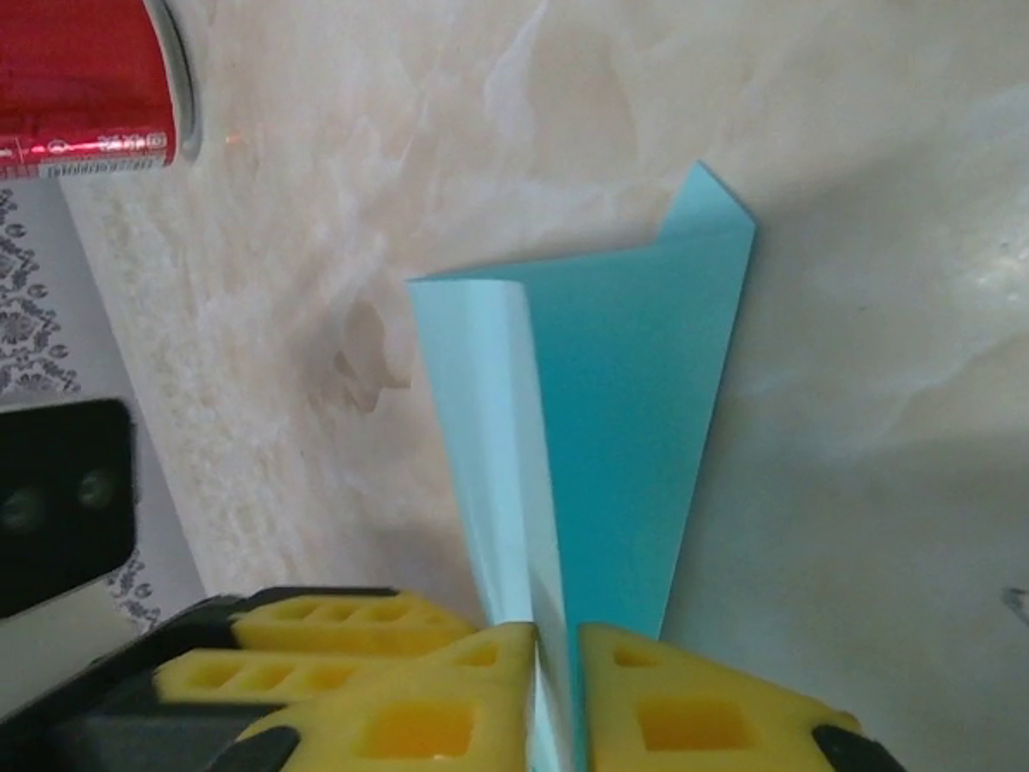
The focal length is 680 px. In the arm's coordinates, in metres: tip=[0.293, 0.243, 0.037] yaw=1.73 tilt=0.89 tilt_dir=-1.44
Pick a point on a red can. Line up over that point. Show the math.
Red can: at (97, 99)
Where the gripper would land: (679, 580)
Offset right in the picture ≈ -0.219 m
Offset up in the picture ≈ 0.070 m
Picture right, in the arm's axes = (cos(yaw), sin(yaw)) = (cos(1.73), sin(1.73)) = (-0.159, 0.987)
Picture up, in the arm's axes = (-sin(yaw), cos(yaw)) = (-0.987, -0.159)
Move = offset right × picture right + offset up × picture up = -0.219 × (-0.159, 0.987) + 0.070 × (-0.987, -0.159) = (-0.034, -0.227) m
Target = tip + move = (0.293, 0.243) + (-0.034, -0.227) = (0.259, 0.016) m
Length of the move = √((-0.034)² + (-0.227)²) = 0.230 m
Lined up before the move (within 0.02 m)? 0.230 ≥ 0.02, so no
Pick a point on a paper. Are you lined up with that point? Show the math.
Paper: at (577, 367)
Where the gripper would land: (679, 580)
Offset right in the picture ≈ -0.015 m
Offset up in the picture ≈ 0.034 m
Picture right, in the arm's axes = (cos(yaw), sin(yaw)) = (cos(1.73), sin(1.73)) = (-0.159, 0.987)
Picture up, in the arm's axes = (-sin(yaw), cos(yaw)) = (-0.987, -0.159)
Move = offset right × picture right + offset up × picture up = -0.015 × (-0.159, 0.987) + 0.034 × (-0.987, -0.159) = (-0.031, -0.020) m
Target = tip + move = (0.293, 0.243) + (-0.031, -0.020) = (0.262, 0.223) m
Length of the move = √((-0.031)² + (-0.020)²) = 0.037 m
Lined up (within 0.02 m)? 0.037 ≥ 0.02, so no
